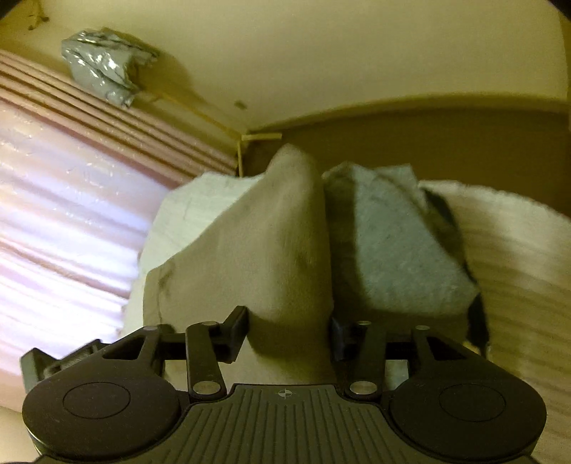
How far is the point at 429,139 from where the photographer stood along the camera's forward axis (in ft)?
3.172

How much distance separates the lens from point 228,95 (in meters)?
1.497

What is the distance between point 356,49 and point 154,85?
3.993 ft

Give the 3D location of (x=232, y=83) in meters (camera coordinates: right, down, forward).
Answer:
(-0.334, -0.989, 1.362)

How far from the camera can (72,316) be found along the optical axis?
1298 mm

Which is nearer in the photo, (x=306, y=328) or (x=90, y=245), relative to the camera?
(x=306, y=328)

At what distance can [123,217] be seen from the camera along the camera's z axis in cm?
142.8

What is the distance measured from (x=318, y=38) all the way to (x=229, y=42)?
468 millimetres

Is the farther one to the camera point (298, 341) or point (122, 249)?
point (122, 249)

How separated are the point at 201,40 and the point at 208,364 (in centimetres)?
152.3

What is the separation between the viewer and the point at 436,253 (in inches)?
5.17

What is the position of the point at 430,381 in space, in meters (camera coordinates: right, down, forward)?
(0.037, 0.034, 0.056)

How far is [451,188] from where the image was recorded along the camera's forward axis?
31.7cm

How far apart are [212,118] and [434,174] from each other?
4.864 feet

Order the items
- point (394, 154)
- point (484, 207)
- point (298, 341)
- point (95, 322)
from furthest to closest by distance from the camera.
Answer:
point (95, 322), point (394, 154), point (484, 207), point (298, 341)

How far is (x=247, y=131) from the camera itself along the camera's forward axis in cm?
186.0

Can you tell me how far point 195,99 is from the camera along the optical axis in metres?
1.555

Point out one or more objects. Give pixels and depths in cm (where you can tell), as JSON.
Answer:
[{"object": "wooden headboard", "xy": [428, 135], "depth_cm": 97.5}, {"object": "folded beige garment", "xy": [271, 250]}, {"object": "white ribbed bedcover", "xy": [517, 267], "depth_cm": 22.1}]
